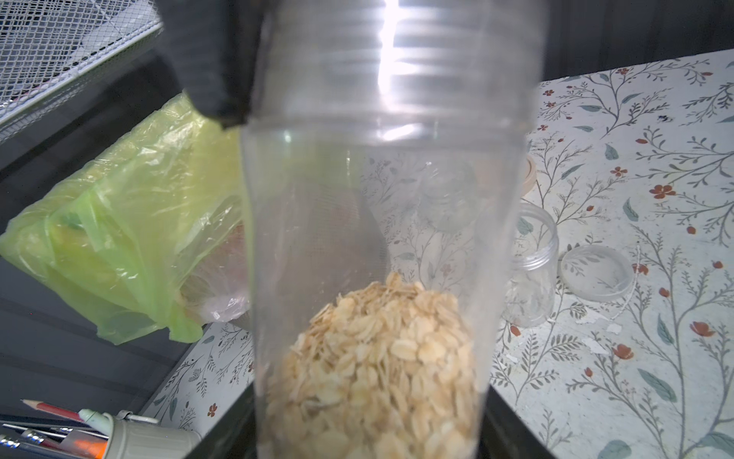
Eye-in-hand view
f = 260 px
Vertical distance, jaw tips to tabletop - 20.7 cm
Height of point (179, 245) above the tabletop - 24.0 cm
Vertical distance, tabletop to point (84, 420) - 12.9 cm
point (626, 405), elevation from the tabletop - 0.0 cm
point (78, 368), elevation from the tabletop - 10.7 cm
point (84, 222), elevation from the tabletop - 27.8 cm
